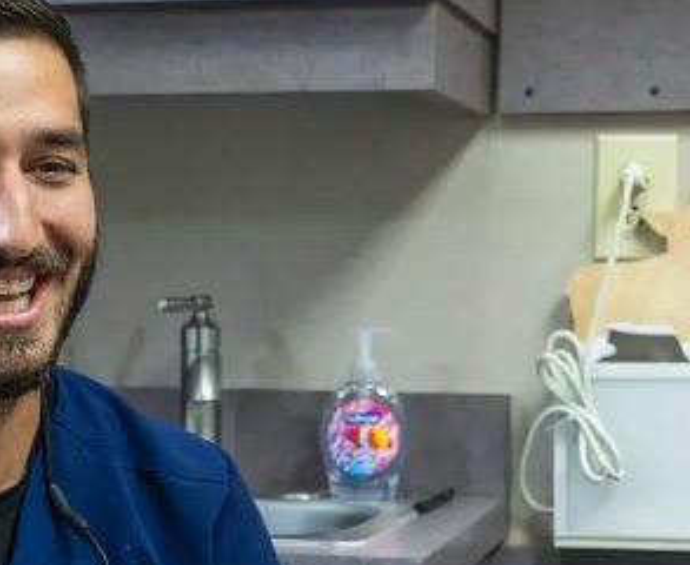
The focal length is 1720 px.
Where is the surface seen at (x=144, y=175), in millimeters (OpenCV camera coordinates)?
(-244, -130, 2110)

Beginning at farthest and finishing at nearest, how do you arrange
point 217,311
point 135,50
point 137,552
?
point 217,311 > point 135,50 > point 137,552

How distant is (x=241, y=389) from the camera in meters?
2.06

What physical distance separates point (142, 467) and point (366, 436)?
0.61 meters

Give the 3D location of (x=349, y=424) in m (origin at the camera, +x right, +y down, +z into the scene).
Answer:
(0.01, 0.16, 1.91)

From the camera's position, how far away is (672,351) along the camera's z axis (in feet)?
6.20

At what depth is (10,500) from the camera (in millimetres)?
1244

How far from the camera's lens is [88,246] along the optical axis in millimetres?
1346

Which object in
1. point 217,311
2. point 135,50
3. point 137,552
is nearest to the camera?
point 137,552

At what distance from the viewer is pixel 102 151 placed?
2.13 m

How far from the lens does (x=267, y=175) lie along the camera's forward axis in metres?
2.07

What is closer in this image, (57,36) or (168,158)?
(57,36)

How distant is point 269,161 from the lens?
81.6 inches

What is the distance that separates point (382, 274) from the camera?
204cm

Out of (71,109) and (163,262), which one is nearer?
(71,109)

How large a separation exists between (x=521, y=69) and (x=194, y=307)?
1.50 feet

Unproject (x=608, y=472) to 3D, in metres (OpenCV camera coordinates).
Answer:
(0.28, 0.20, 1.84)

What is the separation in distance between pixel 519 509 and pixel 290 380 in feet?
1.03

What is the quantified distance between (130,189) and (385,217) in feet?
1.05

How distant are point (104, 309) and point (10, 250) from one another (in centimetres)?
83

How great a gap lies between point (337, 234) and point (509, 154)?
8.8 inches

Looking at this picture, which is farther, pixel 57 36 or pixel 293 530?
pixel 293 530

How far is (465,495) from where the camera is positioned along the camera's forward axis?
1.98 metres
